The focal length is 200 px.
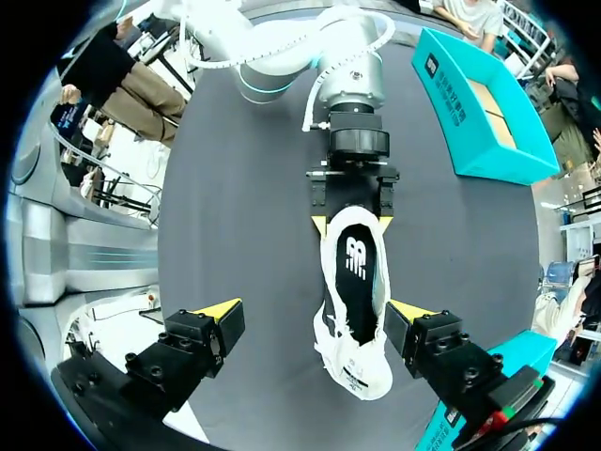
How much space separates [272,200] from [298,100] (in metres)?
0.23

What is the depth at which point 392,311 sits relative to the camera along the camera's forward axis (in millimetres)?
100

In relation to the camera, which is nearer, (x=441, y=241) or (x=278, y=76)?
(x=278, y=76)

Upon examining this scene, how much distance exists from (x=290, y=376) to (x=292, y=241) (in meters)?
0.26

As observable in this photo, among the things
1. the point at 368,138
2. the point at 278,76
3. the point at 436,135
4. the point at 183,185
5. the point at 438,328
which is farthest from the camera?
the point at 183,185

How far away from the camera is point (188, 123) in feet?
1.27

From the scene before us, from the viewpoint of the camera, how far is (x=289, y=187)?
336 mm

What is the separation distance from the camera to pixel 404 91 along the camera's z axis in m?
0.34

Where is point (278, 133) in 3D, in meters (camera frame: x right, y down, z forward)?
(-0.073, -0.192, 0.351)

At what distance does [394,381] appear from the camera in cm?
27.8

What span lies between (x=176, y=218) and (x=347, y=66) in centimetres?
42.7

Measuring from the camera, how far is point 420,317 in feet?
0.26

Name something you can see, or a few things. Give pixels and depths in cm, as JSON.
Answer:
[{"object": "shoe", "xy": [354, 311], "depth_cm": 25.7}]

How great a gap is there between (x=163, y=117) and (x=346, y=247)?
4.118 ft

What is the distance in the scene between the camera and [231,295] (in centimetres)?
32.5

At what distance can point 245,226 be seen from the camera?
1.100 ft

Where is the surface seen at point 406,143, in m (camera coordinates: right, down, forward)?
(0.175, -0.170, 0.326)

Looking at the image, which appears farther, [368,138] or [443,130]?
[443,130]
